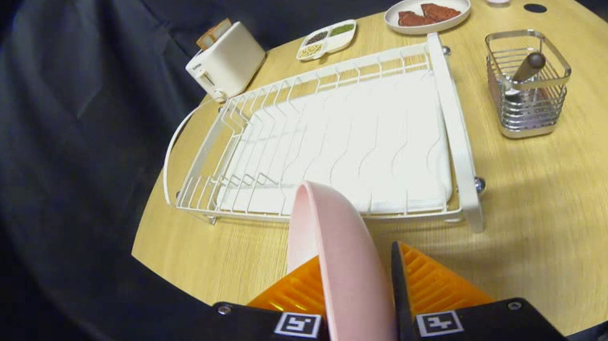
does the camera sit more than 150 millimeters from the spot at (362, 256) Nope
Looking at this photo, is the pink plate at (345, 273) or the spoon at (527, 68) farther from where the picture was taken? The spoon
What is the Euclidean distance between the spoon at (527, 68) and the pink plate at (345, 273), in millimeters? 191 millimeters
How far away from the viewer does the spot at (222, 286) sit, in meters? 0.320 meters
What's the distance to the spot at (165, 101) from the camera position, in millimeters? 925 millimeters
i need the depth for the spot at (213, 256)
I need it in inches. 14.2 inches
